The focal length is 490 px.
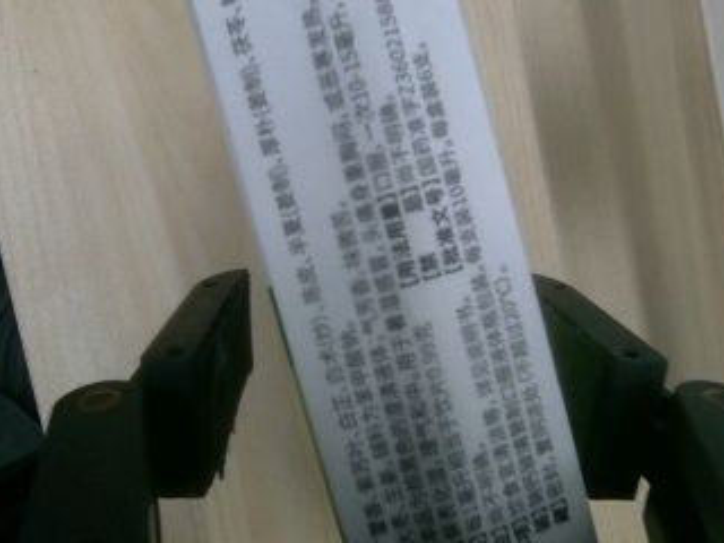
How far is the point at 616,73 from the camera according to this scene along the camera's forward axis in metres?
0.153

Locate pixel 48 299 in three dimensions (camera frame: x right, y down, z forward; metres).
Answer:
(-0.092, 0.008, 0.137)

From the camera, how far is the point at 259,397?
0.148 meters

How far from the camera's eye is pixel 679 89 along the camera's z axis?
156mm

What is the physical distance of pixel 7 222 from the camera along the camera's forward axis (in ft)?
0.441

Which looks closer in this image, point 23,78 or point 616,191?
point 23,78

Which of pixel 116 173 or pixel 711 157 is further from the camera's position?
pixel 711 157

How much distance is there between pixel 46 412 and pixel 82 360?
0.063 ft

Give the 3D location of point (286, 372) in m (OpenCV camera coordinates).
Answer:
(-0.023, 0.031, 0.149)

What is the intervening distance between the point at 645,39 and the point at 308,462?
165 mm

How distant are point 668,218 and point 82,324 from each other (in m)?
0.182

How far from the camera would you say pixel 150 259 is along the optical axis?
14.0 cm

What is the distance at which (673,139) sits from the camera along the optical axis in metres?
0.157

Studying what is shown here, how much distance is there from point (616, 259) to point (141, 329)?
0.147 metres

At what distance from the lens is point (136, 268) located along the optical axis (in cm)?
14.0

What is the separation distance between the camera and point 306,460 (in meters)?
0.152

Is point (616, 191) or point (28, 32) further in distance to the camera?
point (616, 191)

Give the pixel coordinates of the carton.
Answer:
(385,227)
